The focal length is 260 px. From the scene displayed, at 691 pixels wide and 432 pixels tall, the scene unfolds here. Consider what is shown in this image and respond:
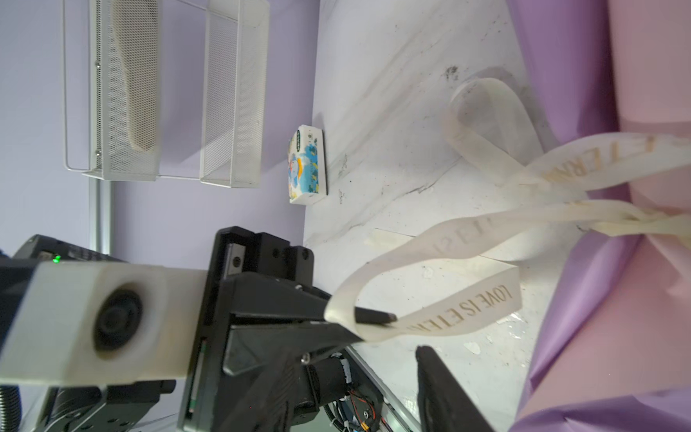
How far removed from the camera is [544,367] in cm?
15.3

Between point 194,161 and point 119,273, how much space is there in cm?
55.1

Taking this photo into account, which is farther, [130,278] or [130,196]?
[130,196]

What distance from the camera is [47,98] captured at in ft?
1.472

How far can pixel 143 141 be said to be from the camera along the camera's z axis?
41.7 cm

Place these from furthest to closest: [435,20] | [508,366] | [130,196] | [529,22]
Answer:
[130,196] → [435,20] → [508,366] → [529,22]

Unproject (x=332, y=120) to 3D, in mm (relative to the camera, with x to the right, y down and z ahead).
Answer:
(-25, -186, 542)

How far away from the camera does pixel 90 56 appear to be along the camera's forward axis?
452mm

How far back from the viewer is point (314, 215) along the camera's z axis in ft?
2.008

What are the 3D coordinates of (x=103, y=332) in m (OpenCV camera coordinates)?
(-0.076, 0.034, 0.086)

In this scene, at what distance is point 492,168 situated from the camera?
251 mm

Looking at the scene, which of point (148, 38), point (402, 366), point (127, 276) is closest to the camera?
point (127, 276)

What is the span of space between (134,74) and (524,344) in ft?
1.903

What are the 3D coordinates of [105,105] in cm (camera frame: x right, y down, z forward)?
(-33.8, -14.7, 37.7)

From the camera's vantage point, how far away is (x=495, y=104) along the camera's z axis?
0.815 ft

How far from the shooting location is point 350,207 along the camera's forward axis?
47.6 cm

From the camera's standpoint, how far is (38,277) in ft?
0.243

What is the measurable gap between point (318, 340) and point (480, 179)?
22.0cm

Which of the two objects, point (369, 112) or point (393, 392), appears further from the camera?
point (369, 112)

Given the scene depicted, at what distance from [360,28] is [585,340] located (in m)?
0.497

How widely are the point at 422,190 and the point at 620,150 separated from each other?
0.223m

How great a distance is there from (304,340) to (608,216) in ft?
0.492

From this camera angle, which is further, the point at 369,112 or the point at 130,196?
the point at 130,196
